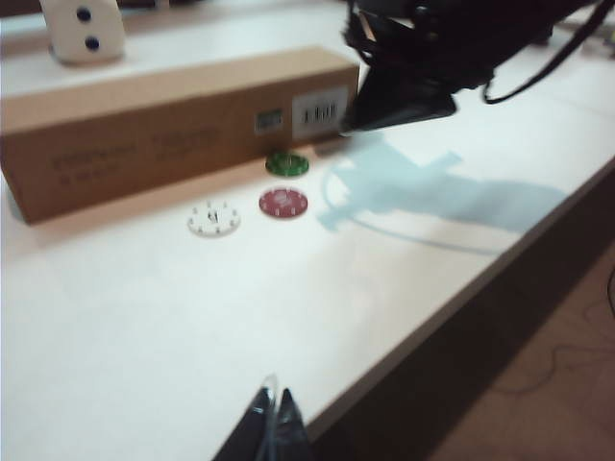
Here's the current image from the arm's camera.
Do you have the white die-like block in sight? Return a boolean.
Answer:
true
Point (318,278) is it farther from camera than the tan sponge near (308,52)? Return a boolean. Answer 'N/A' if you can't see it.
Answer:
N/A
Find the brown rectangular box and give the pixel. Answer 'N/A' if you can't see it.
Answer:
(144,107)
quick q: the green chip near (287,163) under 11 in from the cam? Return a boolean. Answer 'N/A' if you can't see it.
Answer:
false
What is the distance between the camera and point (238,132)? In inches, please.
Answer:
14.2 in
